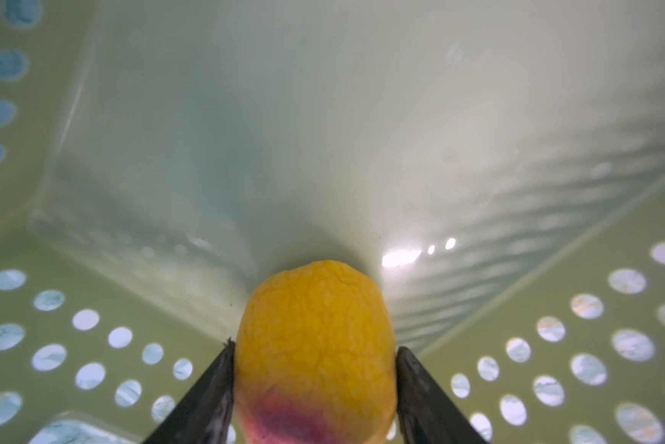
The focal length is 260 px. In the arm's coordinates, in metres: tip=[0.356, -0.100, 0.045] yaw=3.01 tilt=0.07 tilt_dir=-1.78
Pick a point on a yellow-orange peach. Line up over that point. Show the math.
Yellow-orange peach: pixel (315, 356)
Going straight down, the gripper lands at: (311, 360)
Offset right in the picture ≈ 0.001 m
Offset up in the picture ≈ 0.015 m
Picture right, in the arm's axes = (cos(yaw), sin(yaw)) = (cos(3.01), sin(3.01)) = (-0.991, 0.131)
Picture up, in the arm's axes = (-sin(yaw), cos(yaw)) = (-0.131, -0.991)
Move = offset right × picture right + offset up × picture up = 0.001 × (-0.991, 0.131) + 0.015 × (-0.131, -0.991) = (-0.003, -0.015) m
Goal = tip + move = (0.356, -0.100) + (-0.003, -0.015) = (0.353, -0.115) m
Length of the move = √((-0.003)² + (-0.015)²) = 0.015 m
Lined up already (within 0.02 m)? 0.015 < 0.02, so yes
